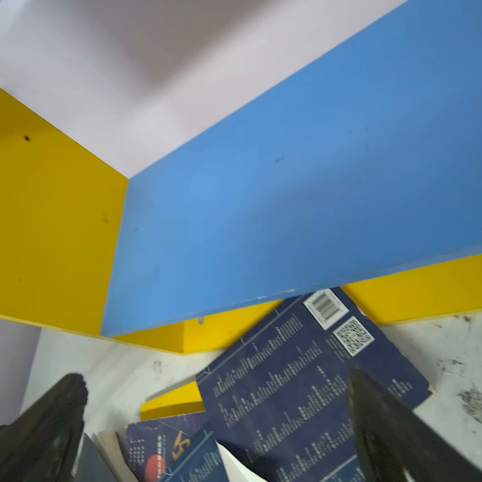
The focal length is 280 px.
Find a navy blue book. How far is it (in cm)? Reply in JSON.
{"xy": [274, 386], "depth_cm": 28.0}
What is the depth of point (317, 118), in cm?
23.8
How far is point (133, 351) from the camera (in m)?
0.468
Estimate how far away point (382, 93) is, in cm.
20.9
